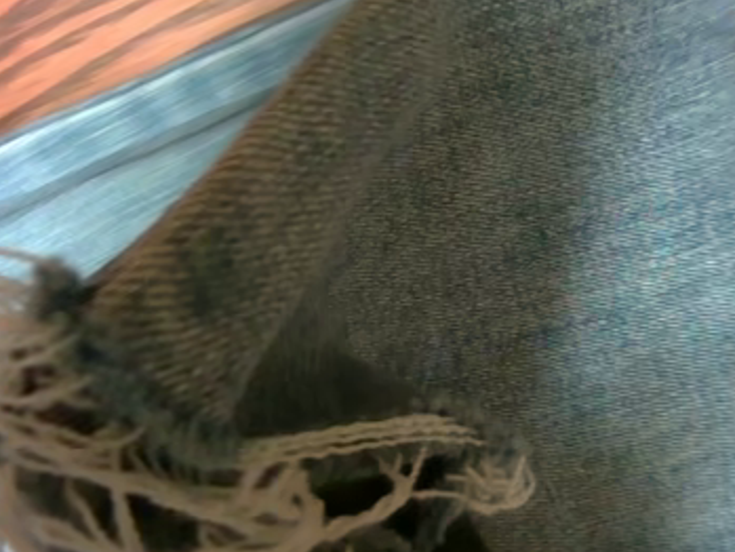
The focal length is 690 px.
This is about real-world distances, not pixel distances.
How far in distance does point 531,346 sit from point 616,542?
2.45 inches

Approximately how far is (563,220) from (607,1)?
0.047m

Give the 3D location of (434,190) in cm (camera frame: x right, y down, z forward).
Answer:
(1.5, -1.9, 15.1)

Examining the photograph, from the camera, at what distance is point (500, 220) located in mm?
154

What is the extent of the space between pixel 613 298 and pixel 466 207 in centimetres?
4.3

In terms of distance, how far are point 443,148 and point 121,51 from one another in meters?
0.078

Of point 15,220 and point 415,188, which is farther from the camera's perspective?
point 15,220

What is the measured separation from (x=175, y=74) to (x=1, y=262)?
0.067 metres

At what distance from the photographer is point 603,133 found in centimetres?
14.9

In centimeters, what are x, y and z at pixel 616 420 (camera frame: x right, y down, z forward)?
(6.3, 3.6, 16.8)

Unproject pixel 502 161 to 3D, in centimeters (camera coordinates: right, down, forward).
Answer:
(3.0, -2.5, 15.0)

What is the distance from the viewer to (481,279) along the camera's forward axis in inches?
6.18

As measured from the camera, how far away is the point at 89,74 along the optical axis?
0.163 metres

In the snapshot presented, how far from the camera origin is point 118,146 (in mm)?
169

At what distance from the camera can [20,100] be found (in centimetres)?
16.5

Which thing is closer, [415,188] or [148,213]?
[415,188]

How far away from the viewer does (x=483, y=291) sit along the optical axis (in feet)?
0.518

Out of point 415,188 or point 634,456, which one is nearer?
point 415,188

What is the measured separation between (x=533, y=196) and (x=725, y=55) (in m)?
0.053

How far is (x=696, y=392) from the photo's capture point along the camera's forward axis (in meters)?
0.169

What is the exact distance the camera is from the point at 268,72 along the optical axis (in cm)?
16.2
